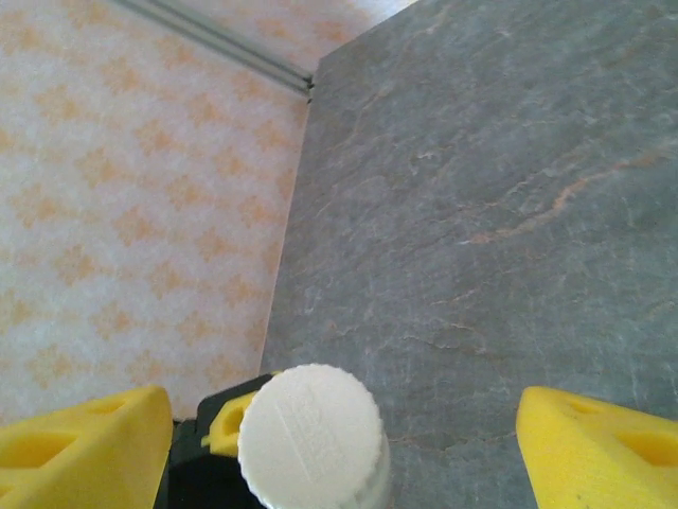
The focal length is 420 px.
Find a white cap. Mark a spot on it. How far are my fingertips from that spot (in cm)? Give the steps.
Where the fingertips would meet: pixel (344, 406), depth ≈ 9.3 cm
White cap: pixel (311, 440), depth ≈ 11.3 cm
Forward = object depth - fingertip depth = 11.3 - 9.3 = 2.0 cm
Right of the fingertips ≈ -0.9 cm
Down from the fingertips ≈ 1.7 cm
Straight-line distance = sqrt(forward^2 + right^2 + down^2) = sqrt(2.0^2 + (-0.9)^2 + 1.7^2) = 2.8 cm
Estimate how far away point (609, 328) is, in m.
0.288
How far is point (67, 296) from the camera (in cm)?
57.9
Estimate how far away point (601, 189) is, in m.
0.310
